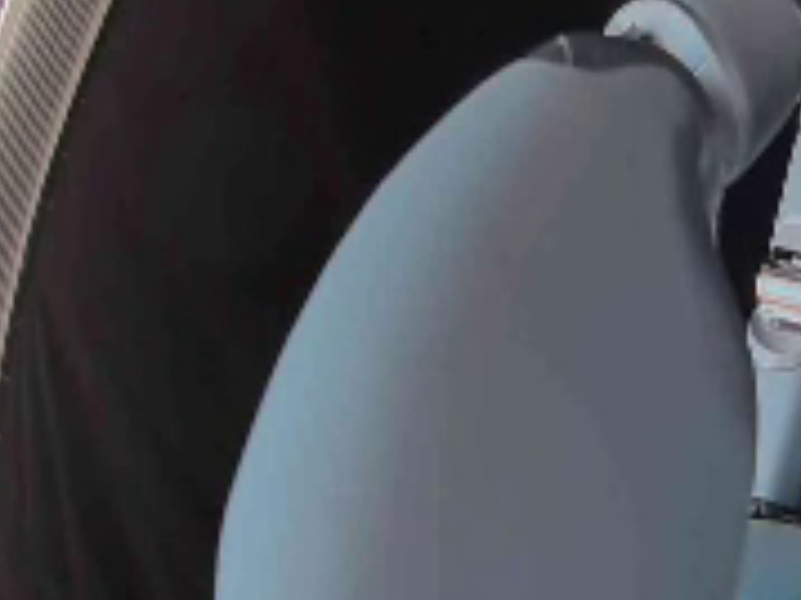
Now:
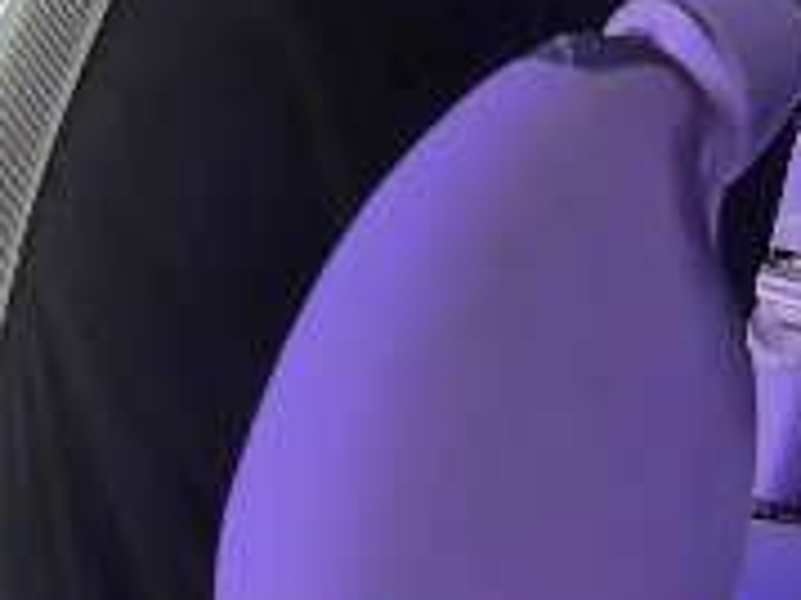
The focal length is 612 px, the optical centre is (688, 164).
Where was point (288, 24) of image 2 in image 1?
[288, 21]
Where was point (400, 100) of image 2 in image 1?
[401, 95]
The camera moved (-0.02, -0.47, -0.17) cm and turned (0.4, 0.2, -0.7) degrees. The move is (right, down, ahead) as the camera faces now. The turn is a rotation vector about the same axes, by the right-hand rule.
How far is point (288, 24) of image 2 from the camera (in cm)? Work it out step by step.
Match in image 1: (288, 21)
Lens distortion: too large to triangulate
Depth by eye ~ 73.1 cm
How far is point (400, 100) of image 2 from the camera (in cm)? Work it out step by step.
Match in image 1: (401, 95)
Lens distortion: too large to triangulate
Depth by eye ~ 65.8 cm
